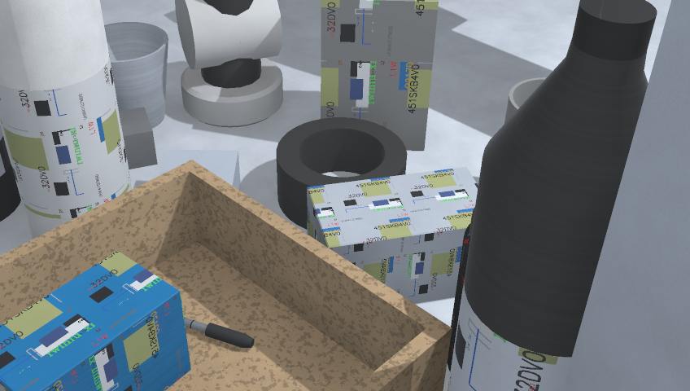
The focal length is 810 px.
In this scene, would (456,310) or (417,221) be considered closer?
(456,310)

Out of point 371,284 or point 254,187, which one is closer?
point 371,284

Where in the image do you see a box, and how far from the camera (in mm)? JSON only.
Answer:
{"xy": [399, 228], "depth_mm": 588}

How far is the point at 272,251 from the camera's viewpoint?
59.6cm

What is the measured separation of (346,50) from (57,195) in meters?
0.279

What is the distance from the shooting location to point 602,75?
32.4cm

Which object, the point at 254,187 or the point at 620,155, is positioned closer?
the point at 620,155

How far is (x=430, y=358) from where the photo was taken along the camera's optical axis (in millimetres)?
500

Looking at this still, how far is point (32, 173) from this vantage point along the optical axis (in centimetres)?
61.4

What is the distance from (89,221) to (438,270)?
0.844ft

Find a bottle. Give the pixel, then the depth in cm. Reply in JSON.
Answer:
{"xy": [550, 206], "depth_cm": 33.9}

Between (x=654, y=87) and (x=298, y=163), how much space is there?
0.468 metres

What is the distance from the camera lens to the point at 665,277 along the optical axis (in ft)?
0.839

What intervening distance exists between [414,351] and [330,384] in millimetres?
94

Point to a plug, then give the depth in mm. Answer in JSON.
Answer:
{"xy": [221, 333], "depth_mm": 582}

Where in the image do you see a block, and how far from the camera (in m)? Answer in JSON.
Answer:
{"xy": [137, 138], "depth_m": 0.745}

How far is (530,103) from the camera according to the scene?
1.160ft

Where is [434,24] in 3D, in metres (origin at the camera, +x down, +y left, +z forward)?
(-0.150, -0.079, 0.715)

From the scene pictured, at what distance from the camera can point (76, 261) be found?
0.587 meters

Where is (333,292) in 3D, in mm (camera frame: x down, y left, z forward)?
(67, 8, 562)

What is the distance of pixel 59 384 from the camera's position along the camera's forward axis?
46.4 cm
